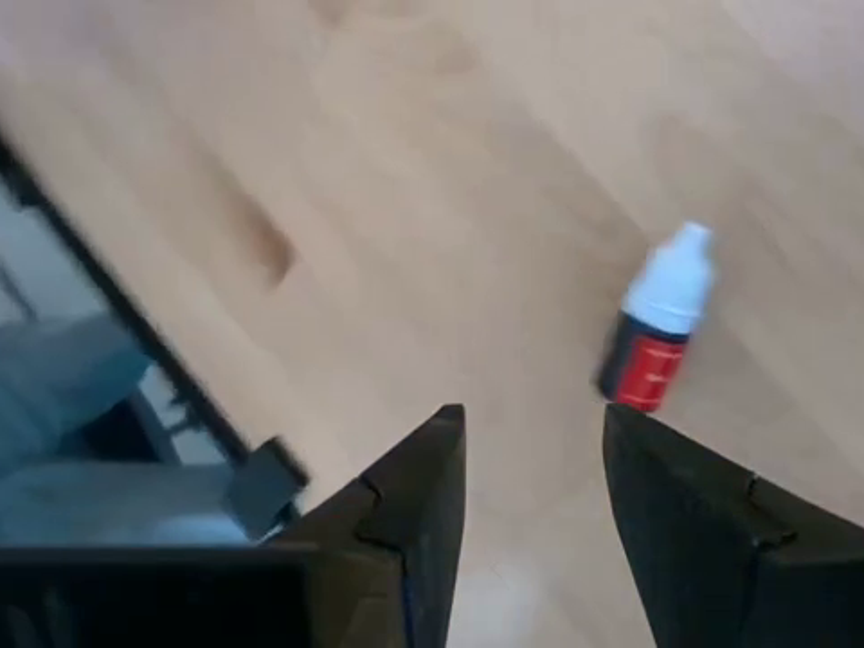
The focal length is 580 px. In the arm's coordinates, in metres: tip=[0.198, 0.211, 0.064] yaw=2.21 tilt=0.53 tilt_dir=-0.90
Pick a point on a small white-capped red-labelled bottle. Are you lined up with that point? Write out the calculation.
Small white-capped red-labelled bottle: at (654, 339)
Going straight down, the gripper lands at: (613, 339)
Gap right in the image ≈ 0.010 m
Gap up in the image ≈ 0.004 m
Image right, in the arm's axes = (cos(yaw), sin(yaw)) = (cos(2.21), sin(2.21)) = (-0.597, 0.803)
Image up, in the arm's axes = (-sin(yaw), cos(yaw)) = (-0.803, -0.597)
Move = gap right × image right + gap up × image up = 0.010 × (-0.597, 0.803) + 0.004 × (-0.803, -0.597) = (-0.009, 0.006) m
Target = tip + move = (0.198, 0.211) + (-0.009, 0.006) = (0.189, 0.217) m
Length of the move = √((-0.009)² + 0.006²) = 0.011 m
Lined up (within 0.02 m)? 0.011 < 0.02, so yes
